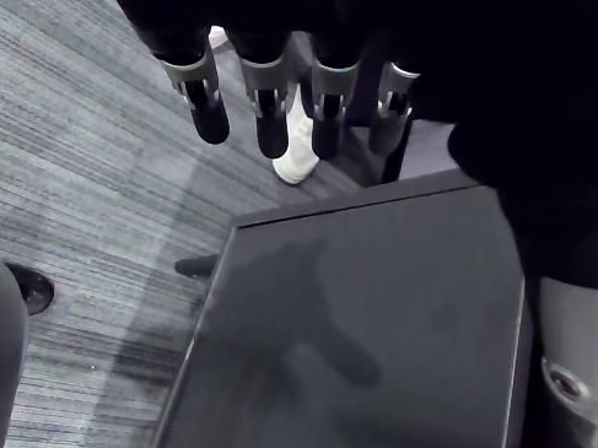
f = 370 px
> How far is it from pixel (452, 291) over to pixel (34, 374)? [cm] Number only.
58.1
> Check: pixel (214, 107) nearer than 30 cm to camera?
Yes
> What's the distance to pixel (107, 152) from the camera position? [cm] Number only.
59.4
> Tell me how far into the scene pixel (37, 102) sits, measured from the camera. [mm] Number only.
552
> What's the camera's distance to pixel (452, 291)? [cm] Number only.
18.9
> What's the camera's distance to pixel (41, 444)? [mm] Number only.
545
